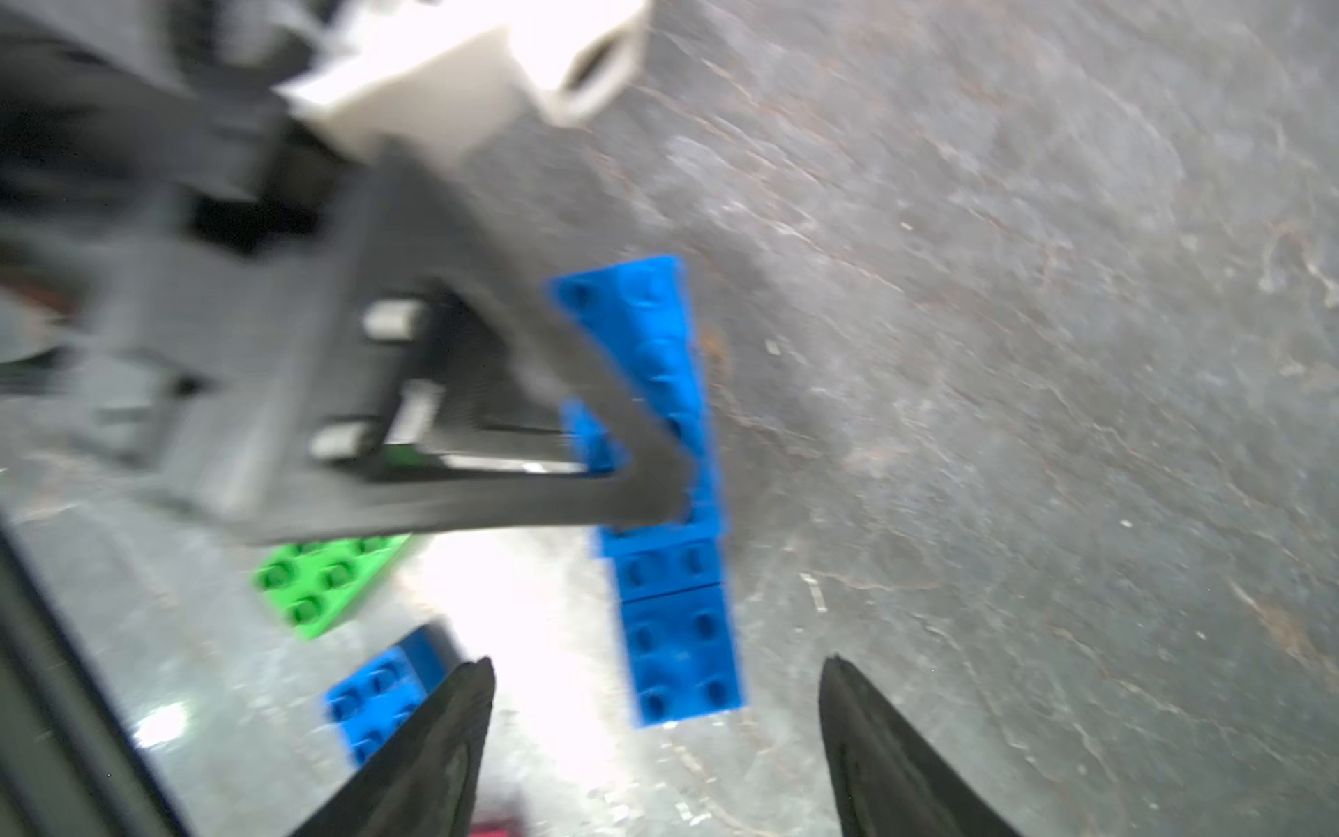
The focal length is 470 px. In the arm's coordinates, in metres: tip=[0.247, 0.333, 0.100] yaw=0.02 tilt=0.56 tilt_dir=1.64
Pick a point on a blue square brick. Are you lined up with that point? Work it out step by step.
Blue square brick: at (676, 629)
Where the gripper would land: (662, 641)
Gap right in the image: about 0.004 m
Gap up in the image: about 0.003 m
Image right, in the arm's axes = (cos(yaw), sin(yaw)) = (cos(0.02), sin(0.02)) = (1.000, 0.020)
Image up, in the arm's axes = (-sin(yaw), cos(yaw)) = (-0.020, 1.000)
Move = gap right * image right + gap up * image up = 0.004 * (1.000, 0.020) + 0.003 * (-0.020, 1.000) = (0.004, 0.003) m
Target = tip + move = (0.247, 0.333) + (0.004, 0.003) = (0.251, 0.336) m
Distance to move = sqrt(0.004^2 + 0.003^2) = 0.005 m
Lined up (within 0.02 m)? 0.005 < 0.02, so yes
